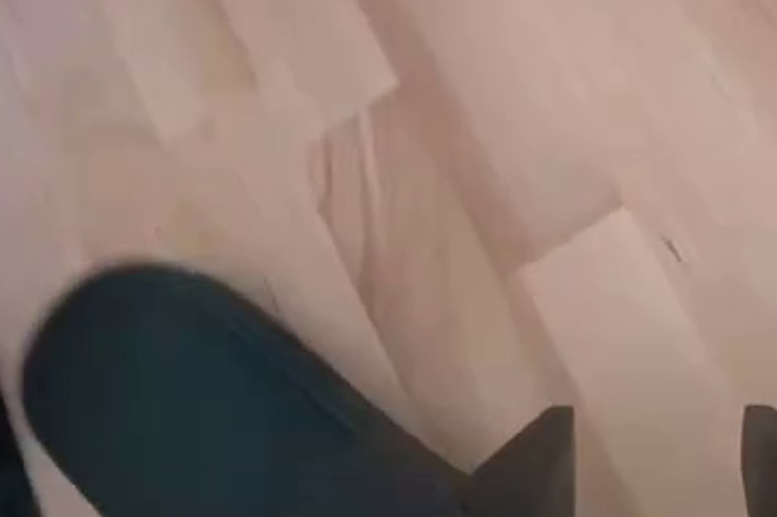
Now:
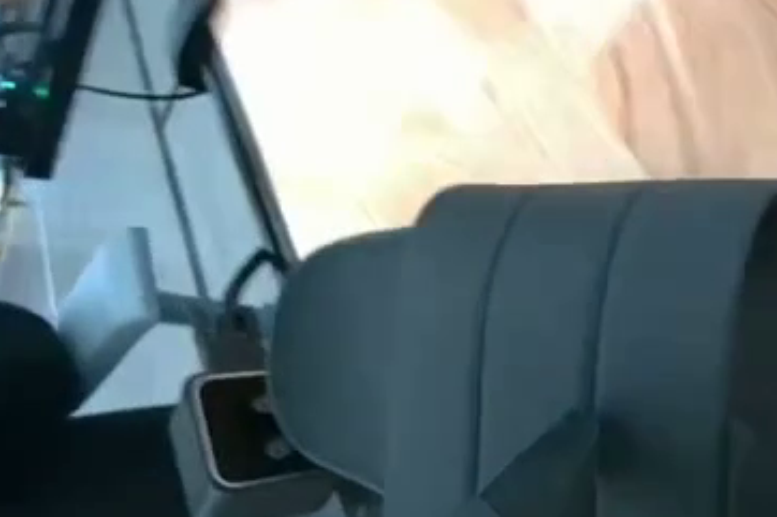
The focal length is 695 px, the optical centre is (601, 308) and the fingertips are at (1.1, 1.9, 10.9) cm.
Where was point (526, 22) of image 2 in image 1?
[255, 92]
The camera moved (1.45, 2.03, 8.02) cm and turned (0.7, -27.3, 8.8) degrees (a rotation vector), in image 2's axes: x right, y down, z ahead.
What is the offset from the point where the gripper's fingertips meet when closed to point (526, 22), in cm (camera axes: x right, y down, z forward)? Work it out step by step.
Same point in image 1: (255, 92)
Lens distortion: small
Without the rotation = (255, 92) rotated by (-0.7, 27.3, -8.8) degrees = (586, 150)
Parallax in y = 150 − 22 = 128 px
Pixels from centre = 150 − 308 = -158 px
Depth = (focal length × move down − pixels from centre × move ahead) / parallax = (695 × 2.03 − (-158) × 8.02) / 128 = (1410.85 − (-1267.16)) / 128 = 2678.01 / 128 = 20.9 cm
Right of the camera = (x − centre x) × depth / focal length = (526 − 601) × 20.9 / 695 = -2.3 cm
Down from the camera = (y − centre y) × depth / focal length = (22 − 308) × 20.9 / 695 = -8.6 cm
Offset = (right, down, depth) − fingertips = (-2.3, -8.6, 20.9) − (1.1, 1.9, 10.9) = (-3.4, -10.5, 10.0) cm
Would the fingertips close on that exact spot? no
